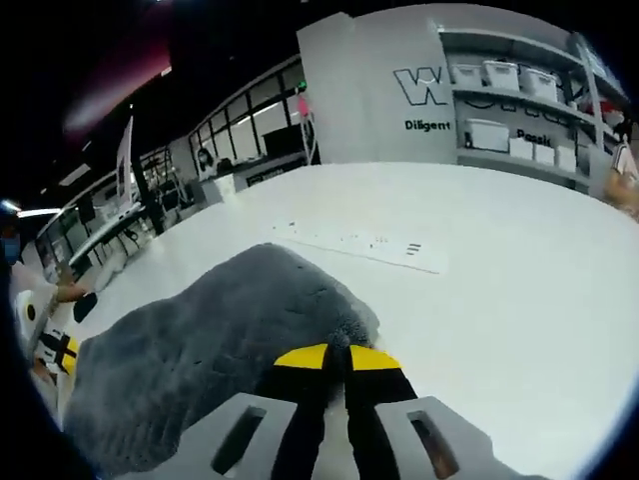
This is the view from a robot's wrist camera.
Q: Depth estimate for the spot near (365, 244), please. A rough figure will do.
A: 0.3 meters
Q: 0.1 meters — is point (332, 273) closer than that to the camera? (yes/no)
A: No
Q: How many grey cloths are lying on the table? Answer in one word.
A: One
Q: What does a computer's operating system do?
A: It manages the computer's hardware and lets other programs run on it.
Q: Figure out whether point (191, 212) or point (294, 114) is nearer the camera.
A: Point (294, 114)
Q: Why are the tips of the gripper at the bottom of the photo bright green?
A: The gripper tips aren't green; they are yellow and black.
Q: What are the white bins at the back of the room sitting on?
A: Shelves
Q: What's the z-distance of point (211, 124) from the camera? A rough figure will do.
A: 4.4 meters
